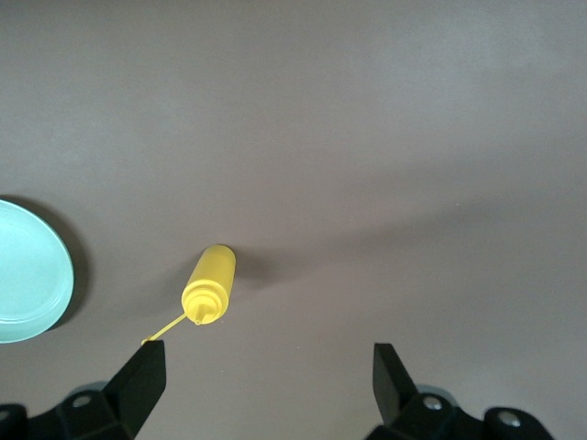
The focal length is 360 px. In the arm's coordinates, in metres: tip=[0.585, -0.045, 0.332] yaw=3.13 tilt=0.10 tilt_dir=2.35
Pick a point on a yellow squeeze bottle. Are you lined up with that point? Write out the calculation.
Yellow squeeze bottle: pixel (206, 292)
Going straight down, the gripper lands at: (268, 220)
Gap right in the picture ≈ -0.063 m
Gap up in the picture ≈ -0.046 m
Picture right, in the arm's axes = (cos(yaw), sin(yaw)) = (cos(3.13), sin(3.13)) = (-1.000, 0.012)
Picture up, in the arm's axes = (-sin(yaw), cos(yaw)) = (-0.012, -1.000)
Move = gap right × picture right + gap up × picture up = -0.063 × (-1.000, 0.012) + (-0.046) × (-0.012, -1.000) = (0.064, 0.045) m
Target = tip + move = (0.585, -0.045) + (0.064, 0.045) = (0.649, 0.000) m
Distance to move = √(0.064² + 0.045²) = 0.078 m
Lined up (within 0.02 m)? 0.078 ≥ 0.02, so no
